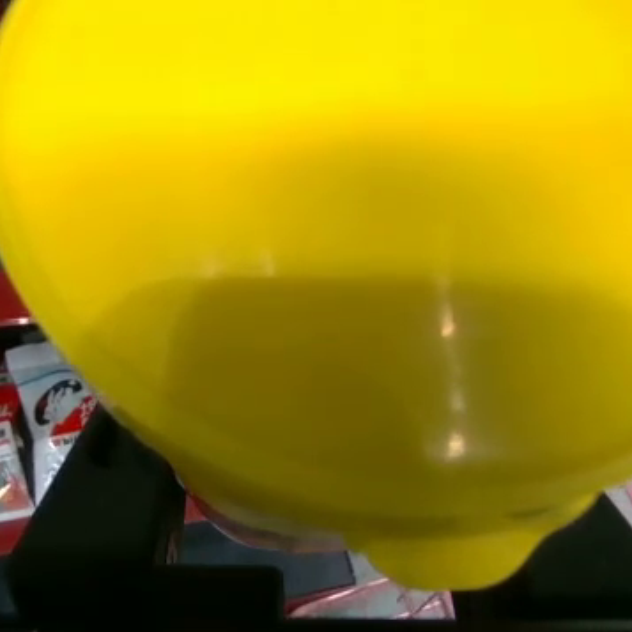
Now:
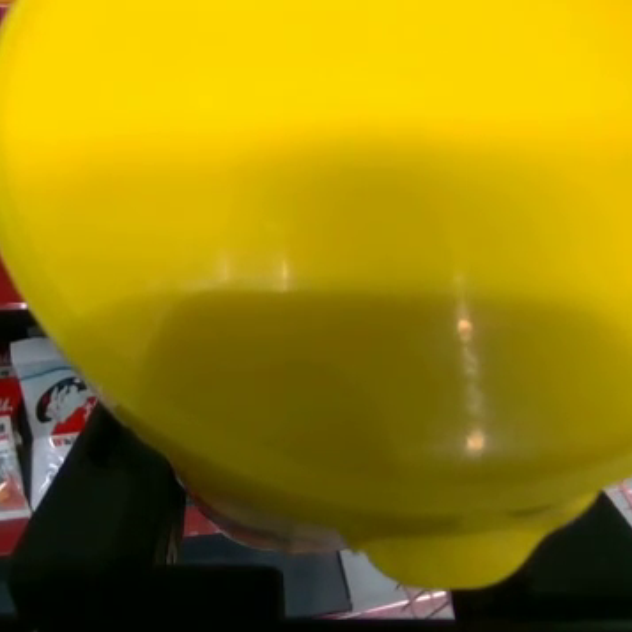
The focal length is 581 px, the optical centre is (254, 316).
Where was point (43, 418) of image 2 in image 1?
[41, 421]
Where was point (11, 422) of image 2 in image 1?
[11, 426]
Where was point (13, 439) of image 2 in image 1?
[14, 443]
